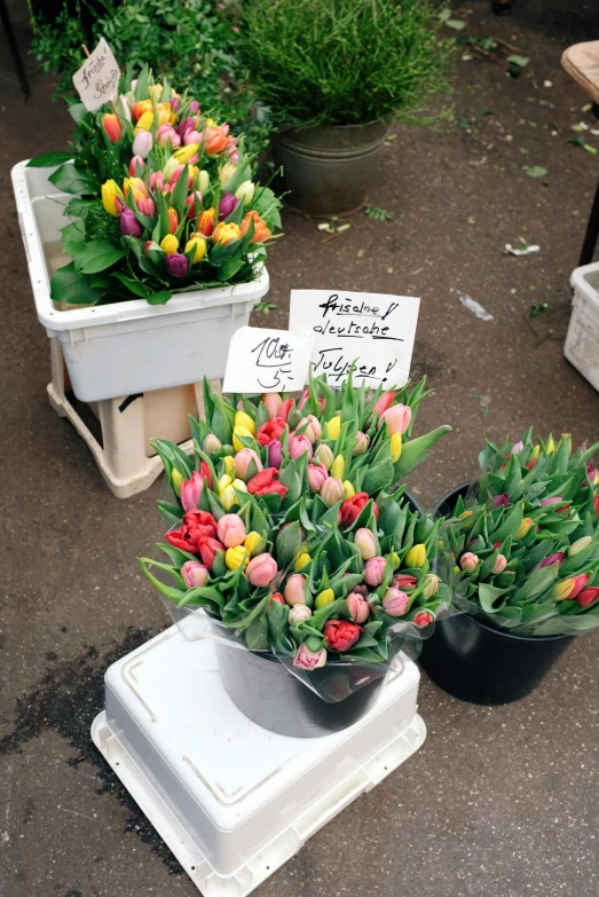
- Report the depth value at the black plastic bucket near [297, 697]. Use metres.
= 2.16
- closest to cam between the handwritten cardboard sign near [357, 333] and the spot at pixel [535, 760]?
= handwritten cardboard sign near [357, 333]
- what is distance of the spot at pixel [259, 626] to the camera
Use metres.
= 1.97
- How long would a straight line from the spot at pixel [343, 451] to the handwritten cardboard sign near [357, 333] be? Use metres.
= 0.22
- Work out how far the black plastic bucket near [297, 697] is from the spot at pixel [259, 626]. Use metres.
= 0.24
